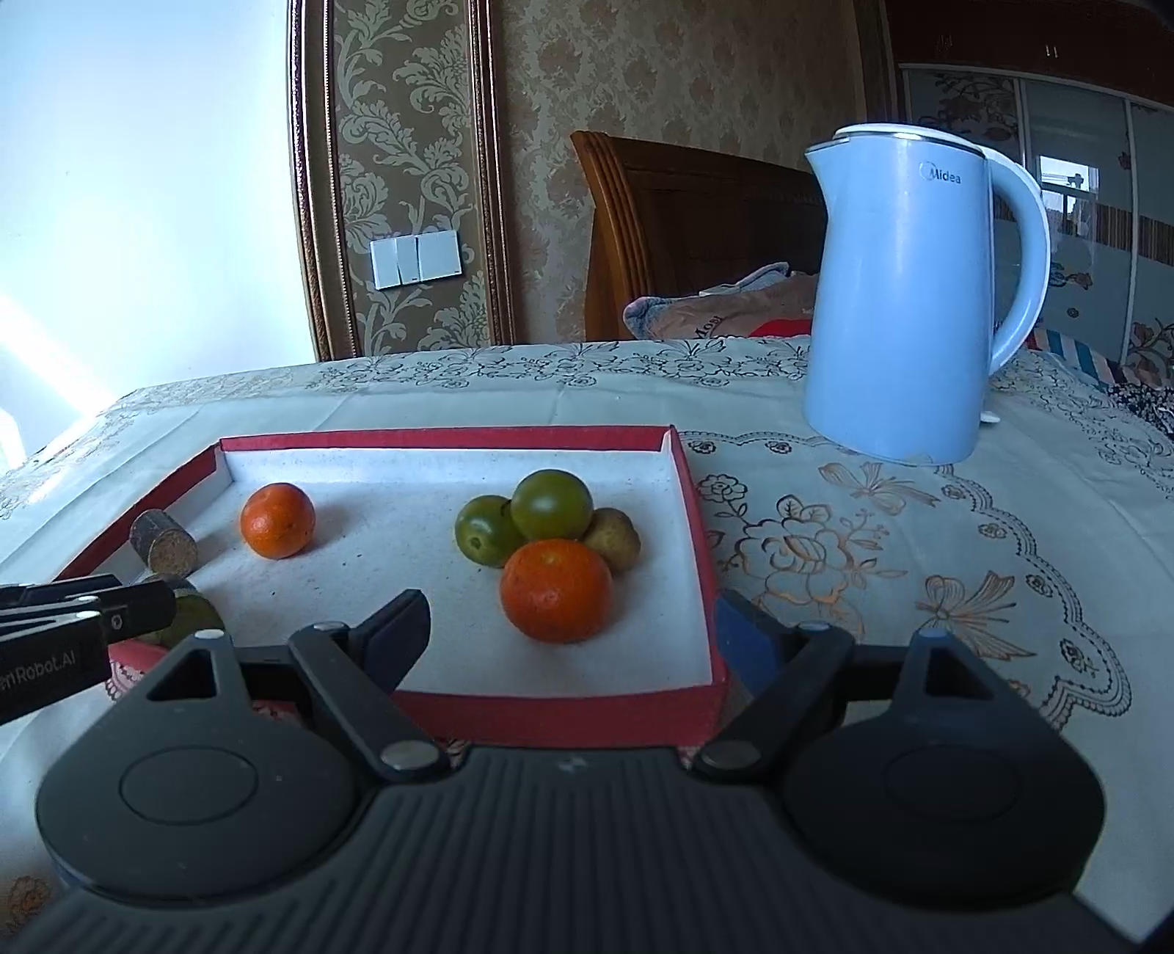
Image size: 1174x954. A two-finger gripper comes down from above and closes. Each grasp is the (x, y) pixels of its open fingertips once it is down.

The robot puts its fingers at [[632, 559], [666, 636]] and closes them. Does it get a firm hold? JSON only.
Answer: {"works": false, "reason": "misses"}

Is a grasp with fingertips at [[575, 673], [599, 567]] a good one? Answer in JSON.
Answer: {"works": false, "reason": "blocked"}

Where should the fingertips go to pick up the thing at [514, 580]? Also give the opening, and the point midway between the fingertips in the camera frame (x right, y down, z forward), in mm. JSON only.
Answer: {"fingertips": [[476, 613], [641, 605]], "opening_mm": 66, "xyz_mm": [-4, 58, 213]}

